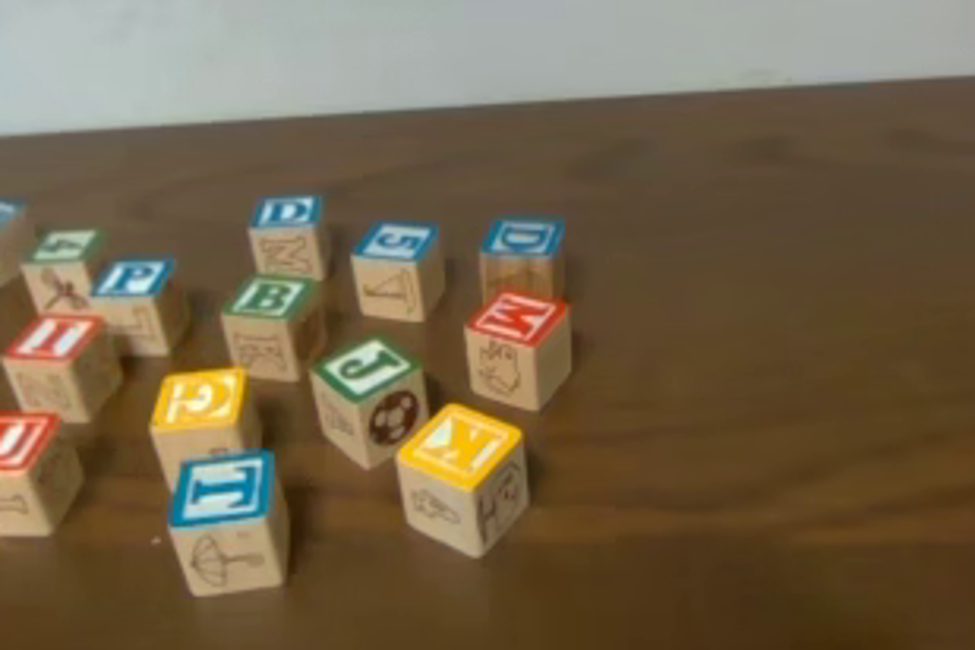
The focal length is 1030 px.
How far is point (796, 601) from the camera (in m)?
0.294
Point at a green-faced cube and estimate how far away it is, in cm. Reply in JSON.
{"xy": [370, 383], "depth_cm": 35.2}
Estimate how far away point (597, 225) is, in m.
0.488
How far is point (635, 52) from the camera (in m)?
0.601
